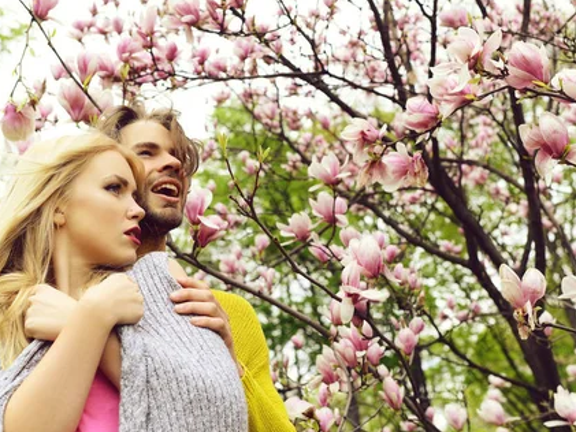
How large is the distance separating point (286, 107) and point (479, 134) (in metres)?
1.51

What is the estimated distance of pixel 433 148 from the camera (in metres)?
3.10

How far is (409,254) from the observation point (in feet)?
25.6

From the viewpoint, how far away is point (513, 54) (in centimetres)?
154

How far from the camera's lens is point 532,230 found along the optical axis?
3.55 m

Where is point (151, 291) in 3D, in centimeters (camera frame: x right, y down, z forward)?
(-26, 15, 150)

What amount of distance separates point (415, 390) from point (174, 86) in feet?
5.14

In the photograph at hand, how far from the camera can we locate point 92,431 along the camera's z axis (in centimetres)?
129

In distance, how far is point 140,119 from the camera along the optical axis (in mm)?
2350

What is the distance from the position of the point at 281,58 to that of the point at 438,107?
165 cm

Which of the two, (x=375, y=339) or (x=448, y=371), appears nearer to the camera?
(x=375, y=339)

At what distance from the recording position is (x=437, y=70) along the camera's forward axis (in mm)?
1619

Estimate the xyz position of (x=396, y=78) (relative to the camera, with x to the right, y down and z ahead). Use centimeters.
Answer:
(45, -57, 326)

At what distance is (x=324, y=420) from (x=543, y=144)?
4.21ft

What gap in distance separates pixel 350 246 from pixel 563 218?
18.5 ft

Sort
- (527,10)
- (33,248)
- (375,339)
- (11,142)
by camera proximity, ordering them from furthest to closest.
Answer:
1. (527,10)
2. (375,339)
3. (11,142)
4. (33,248)

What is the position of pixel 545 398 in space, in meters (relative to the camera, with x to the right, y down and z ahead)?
(1.20, 0.85, 3.64)

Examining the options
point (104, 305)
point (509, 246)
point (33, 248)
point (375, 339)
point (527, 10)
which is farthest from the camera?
point (509, 246)

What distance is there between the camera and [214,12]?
9.74 feet

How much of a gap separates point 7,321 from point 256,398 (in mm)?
532

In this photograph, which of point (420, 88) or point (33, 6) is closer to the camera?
point (33, 6)

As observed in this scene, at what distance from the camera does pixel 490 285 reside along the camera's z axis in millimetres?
3375
